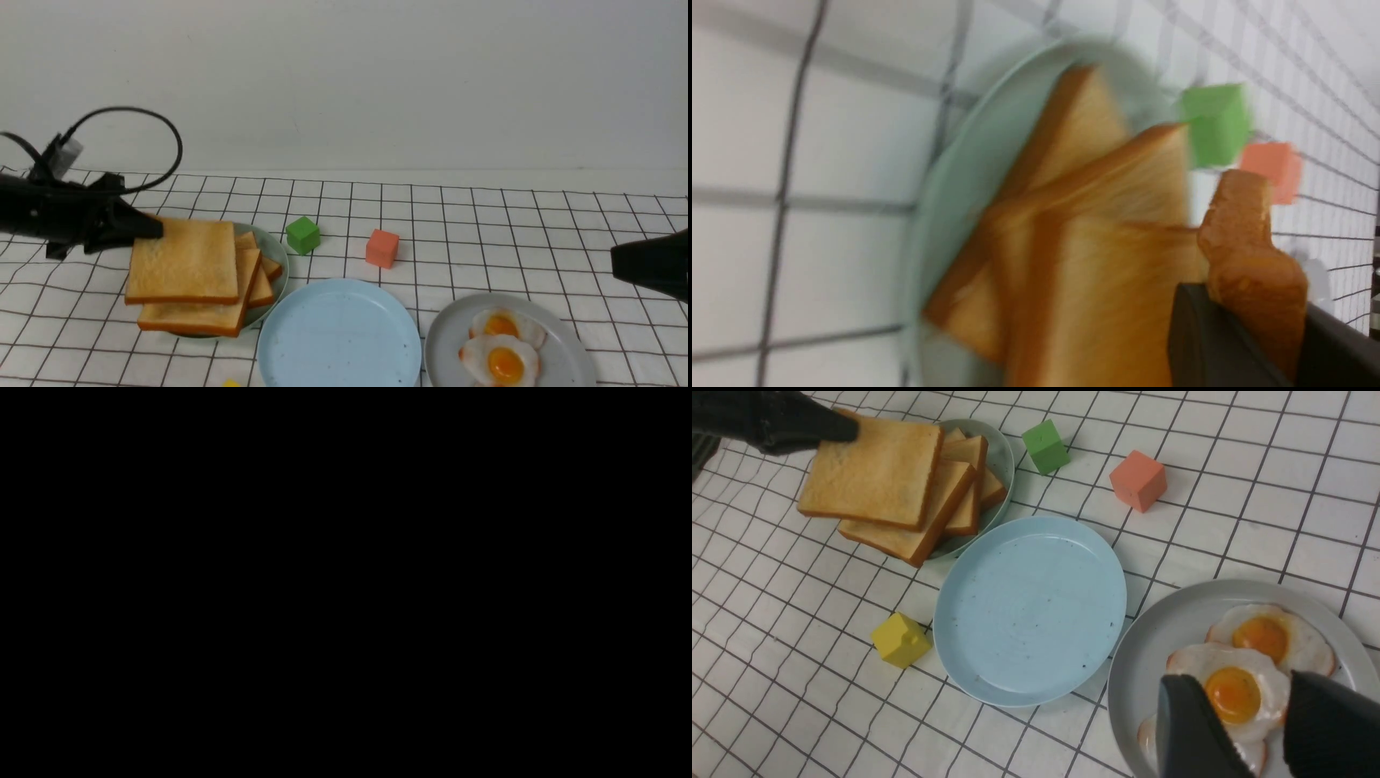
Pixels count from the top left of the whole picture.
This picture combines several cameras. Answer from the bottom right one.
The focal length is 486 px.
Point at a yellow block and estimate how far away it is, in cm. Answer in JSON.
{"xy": [901, 638], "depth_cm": 45.5}
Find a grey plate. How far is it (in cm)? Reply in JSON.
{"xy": [1149, 643], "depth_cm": 40.7}
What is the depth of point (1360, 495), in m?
0.40
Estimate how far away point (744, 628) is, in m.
0.58
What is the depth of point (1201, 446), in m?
0.47
